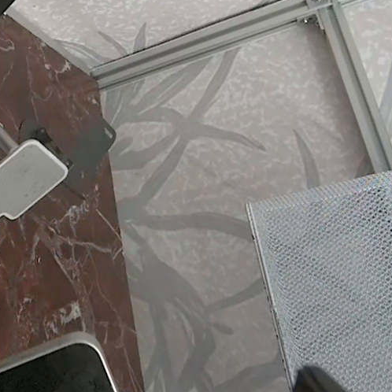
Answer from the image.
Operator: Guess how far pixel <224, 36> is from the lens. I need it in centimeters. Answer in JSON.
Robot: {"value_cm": 83.8}
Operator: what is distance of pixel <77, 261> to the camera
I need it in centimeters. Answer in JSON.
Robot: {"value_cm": 65.6}
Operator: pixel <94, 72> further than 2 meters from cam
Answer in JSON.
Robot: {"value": false}
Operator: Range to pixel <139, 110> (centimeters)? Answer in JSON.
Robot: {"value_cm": 88.8}
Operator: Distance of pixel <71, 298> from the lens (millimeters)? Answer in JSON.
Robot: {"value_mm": 621}
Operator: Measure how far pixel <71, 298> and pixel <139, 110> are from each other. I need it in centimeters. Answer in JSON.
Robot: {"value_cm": 36.5}
